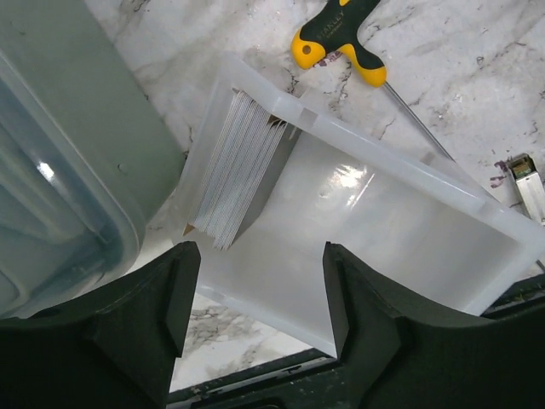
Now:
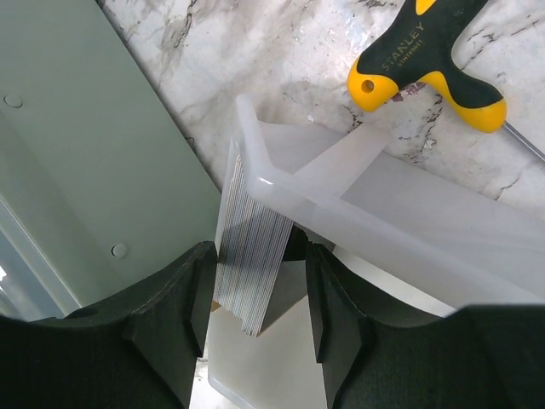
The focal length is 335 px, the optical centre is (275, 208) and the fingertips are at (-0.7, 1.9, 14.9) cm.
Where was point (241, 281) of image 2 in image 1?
[221, 200]
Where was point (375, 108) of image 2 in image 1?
[311, 68]
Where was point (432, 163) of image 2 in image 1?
[345, 110]
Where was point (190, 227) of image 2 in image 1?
[162, 164]
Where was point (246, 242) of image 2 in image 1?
[234, 162]
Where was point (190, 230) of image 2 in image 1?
[163, 166]
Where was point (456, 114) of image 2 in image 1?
[359, 76]
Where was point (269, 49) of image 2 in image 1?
[227, 21]
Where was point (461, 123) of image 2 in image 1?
[362, 82]
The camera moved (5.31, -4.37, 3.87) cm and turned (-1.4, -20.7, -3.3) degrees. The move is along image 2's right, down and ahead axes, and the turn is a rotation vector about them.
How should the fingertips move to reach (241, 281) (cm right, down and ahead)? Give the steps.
Same point in image 1: (221, 200)
Lens distortion: small
With the camera's turn undone = (221, 200) rotated by (1.4, 20.7, 3.3) degrees = (344, 192)
Disparity in x = 344 - 241 = 103 px
Pixels from centre = 344 - 275 = 69 px
Depth = (focal length * move right - pixels from centre * move ahead) / disparity = (335 * 5.31 - 69 * 3.87) / 103 = (1778.85 - 267.03) / 103 = 1511.82 / 103 = 14.7 cm
Right of the camera = (x - centre x) * depth / focal length = (241 - 275) * 14.7 / 335 = -1.5 cm
Down from the camera = (y - centre y) * depth / focal length = (281 - 208) * 14.7 / 335 = 3.2 cm
Offset = (right, down, depth) - fingertips = (-1.5, 3.2, 14.7) - (-0.7, 1.9, 14.9) = (-0.8, 1.3, -0.2) cm
Would closing now pinch that exact spot? yes
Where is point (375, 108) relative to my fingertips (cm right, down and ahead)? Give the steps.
Same point in image 1: (311, 68)
Lens distortion: small
With the camera's turn undone = (311, 68) rotated by (1.4, 20.7, 3.3) degrees = (456, 47)
Disparity in x = 456 - 375 = 81 px
Pixels from centre = 456 - 275 = 181 px
Depth = (focal length * move right - pixels from centre * move ahead) / disparity = (335 * 5.31 - 181 * 3.87) / 81 = (1778.85 - 700.47) / 81 = 1078.38 / 81 = 13.3 cm
Right of the camera = (x - centre x) * depth / focal length = (375 - 275) * 13.3 / 335 = 4.0 cm
Down from the camera = (y - centre y) * depth / focal length = (108 - 208) * 13.3 / 335 = -4.0 cm
Offset = (right, down, depth) - fingertips = (4.0, -4.0, 13.3) - (-0.7, 1.9, 14.9) = (4.7, -5.9, -1.6) cm
Would closing now pinch that exact spot? no
